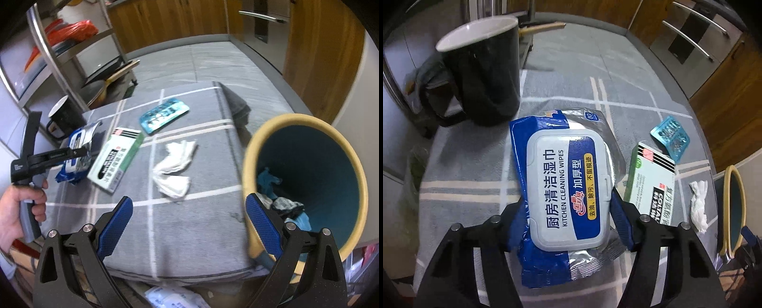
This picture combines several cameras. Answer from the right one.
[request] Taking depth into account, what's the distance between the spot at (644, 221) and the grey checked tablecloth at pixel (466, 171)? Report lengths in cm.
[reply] Approximately 17.0 centimeters
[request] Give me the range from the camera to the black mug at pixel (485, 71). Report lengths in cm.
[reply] Approximately 9.0 centimeters
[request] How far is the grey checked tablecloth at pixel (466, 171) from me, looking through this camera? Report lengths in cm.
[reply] Approximately 12.9 centimeters
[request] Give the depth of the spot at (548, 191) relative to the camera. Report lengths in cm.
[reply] Approximately 10.2 centimeters
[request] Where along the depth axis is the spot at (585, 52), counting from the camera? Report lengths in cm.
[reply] Approximately 69.5 centimeters
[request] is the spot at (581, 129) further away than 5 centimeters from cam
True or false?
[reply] True
